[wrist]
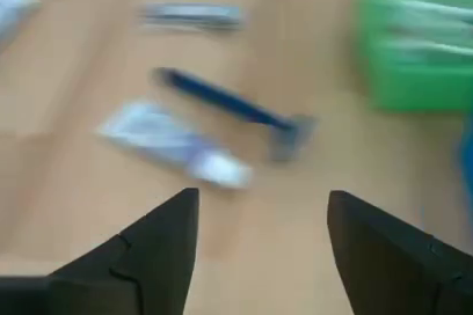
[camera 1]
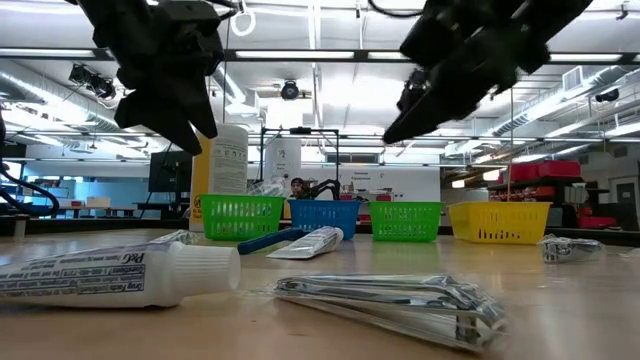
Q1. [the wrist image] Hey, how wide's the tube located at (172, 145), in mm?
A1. 28 millimeters

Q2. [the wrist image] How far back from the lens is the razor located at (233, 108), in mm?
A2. 255 millimeters

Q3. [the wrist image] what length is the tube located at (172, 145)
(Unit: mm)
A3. 104 millimeters

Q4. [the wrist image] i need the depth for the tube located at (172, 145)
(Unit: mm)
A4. 235 millimeters

